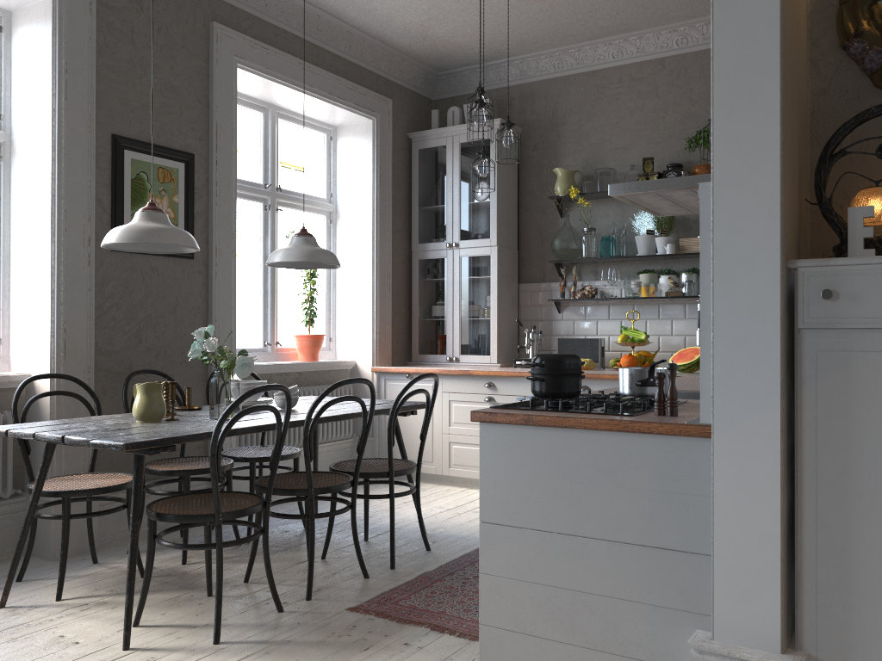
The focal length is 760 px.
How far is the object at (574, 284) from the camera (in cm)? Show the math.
Opposite edges: (576, 265), (572, 298)
Real size ~ 26.0 cm
Size in pixels = sqrt((576 - 572)**2 + (298 - 265)**2) = 33 px
Depth = focal length * real size / size in pixels = 760 * 26.0 / 33 = 598.8 cm
